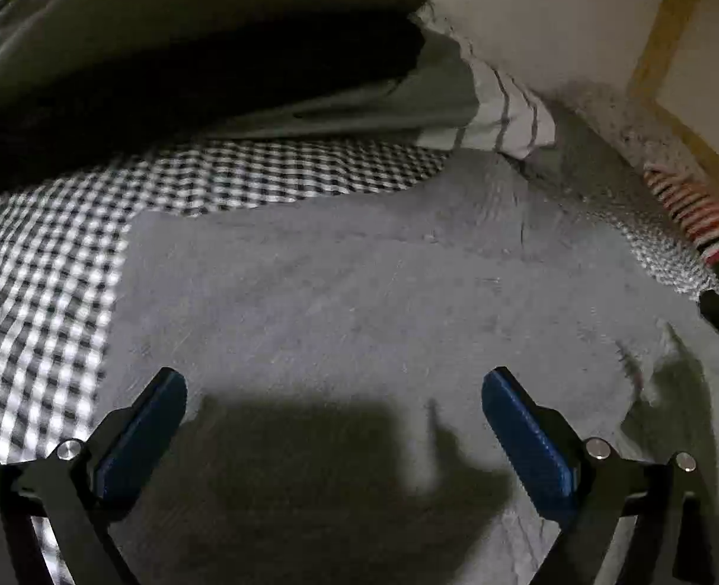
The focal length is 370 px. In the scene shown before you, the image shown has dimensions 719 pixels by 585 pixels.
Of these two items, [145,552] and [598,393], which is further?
[598,393]

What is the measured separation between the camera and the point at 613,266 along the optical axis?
0.320 m

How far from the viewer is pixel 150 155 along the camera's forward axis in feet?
0.880

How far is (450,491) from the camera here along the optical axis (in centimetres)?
15.0

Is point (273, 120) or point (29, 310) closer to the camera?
point (29, 310)

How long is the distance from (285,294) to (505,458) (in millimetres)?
148

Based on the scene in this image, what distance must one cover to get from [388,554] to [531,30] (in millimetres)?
1350

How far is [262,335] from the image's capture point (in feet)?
0.564

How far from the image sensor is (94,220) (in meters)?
0.206

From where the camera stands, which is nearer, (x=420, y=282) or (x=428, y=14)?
(x=420, y=282)

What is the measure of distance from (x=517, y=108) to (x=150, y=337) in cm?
48.5

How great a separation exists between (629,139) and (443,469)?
1134 mm

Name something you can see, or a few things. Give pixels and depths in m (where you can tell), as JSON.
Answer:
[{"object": "checked cover", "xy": [15, 307]}, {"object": "grey knit garment", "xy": [370, 295], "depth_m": 0.211}]

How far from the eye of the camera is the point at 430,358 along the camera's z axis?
0.642 ft

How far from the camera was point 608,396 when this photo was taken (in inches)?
8.77

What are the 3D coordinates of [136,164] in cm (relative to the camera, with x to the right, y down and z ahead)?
(-18.8, -10.7, 25.4)

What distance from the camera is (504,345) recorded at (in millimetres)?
220

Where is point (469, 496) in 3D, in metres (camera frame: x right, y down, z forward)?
(0.054, 0.098, 0.151)
